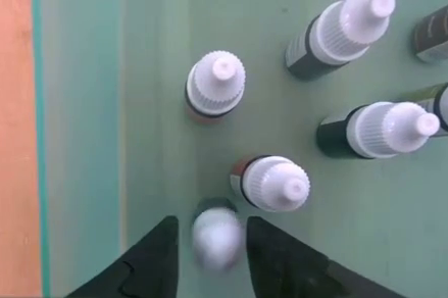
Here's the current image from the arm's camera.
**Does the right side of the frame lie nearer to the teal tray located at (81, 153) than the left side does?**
no

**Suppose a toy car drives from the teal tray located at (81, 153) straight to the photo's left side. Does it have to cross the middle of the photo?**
no

